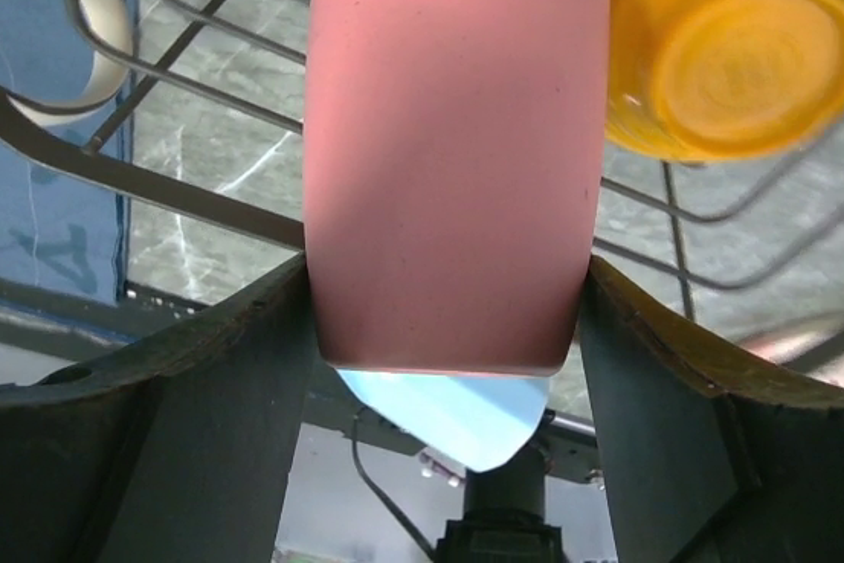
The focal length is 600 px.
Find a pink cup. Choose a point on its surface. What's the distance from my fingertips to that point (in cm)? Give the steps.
Where the fingertips would meet: pixel (448, 267), depth ≈ 14.9 cm
Pink cup: pixel (455, 73), depth ≈ 11.1 cm
Forward = object depth - fingertip depth = 11.1 - 14.9 = -3.8 cm
Right of the fingertips ≈ 0.3 cm
Down from the fingertips ≈ -4.1 cm
Straight-line distance = √(forward² + right² + down²) = √((-3.8)² + 0.3² + (-4.1)²) = 5.6 cm
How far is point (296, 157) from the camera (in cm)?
29.7
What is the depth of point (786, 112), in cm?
17.3
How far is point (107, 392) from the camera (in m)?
0.064
